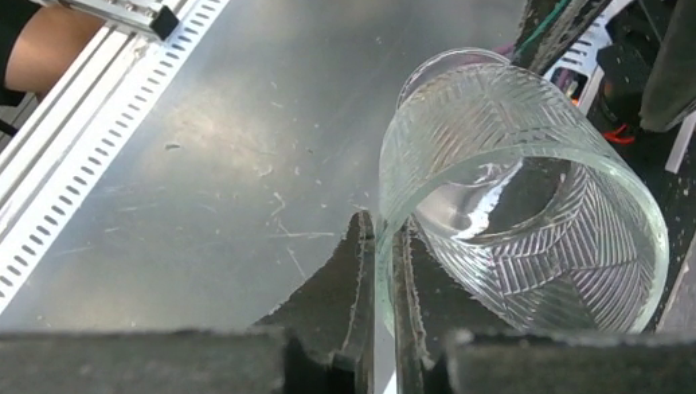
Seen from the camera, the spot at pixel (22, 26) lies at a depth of 82.8 cm.
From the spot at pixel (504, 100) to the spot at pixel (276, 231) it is 37.8 cm.
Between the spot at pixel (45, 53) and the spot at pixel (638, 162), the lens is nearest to the spot at pixel (638, 162).
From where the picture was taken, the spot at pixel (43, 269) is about 54.9 cm away.
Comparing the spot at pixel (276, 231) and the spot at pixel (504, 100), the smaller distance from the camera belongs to the spot at pixel (504, 100).
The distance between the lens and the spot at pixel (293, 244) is 49.1 cm.
